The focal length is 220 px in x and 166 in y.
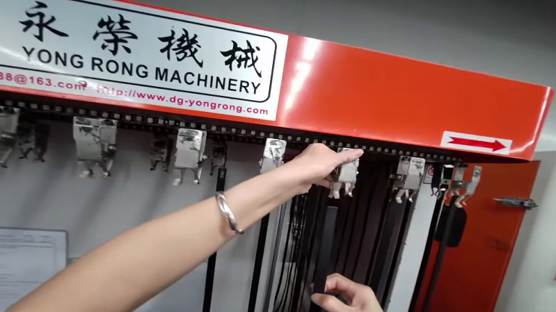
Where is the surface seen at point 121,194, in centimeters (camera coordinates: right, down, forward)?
(-36.6, 12.6, 56.0)

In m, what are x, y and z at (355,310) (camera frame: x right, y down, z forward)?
(0.090, 0.242, 0.217)

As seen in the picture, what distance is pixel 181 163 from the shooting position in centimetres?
28.0

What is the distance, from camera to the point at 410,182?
0.303 meters

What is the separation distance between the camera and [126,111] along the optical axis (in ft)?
1.048

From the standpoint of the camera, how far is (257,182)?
0.218m

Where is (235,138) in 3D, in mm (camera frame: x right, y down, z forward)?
(-77, -38, 440)

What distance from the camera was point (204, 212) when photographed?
0.196 m

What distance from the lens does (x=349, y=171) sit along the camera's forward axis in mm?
291

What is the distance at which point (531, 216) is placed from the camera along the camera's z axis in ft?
2.282

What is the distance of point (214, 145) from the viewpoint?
0.453 metres

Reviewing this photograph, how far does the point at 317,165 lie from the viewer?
23.7cm
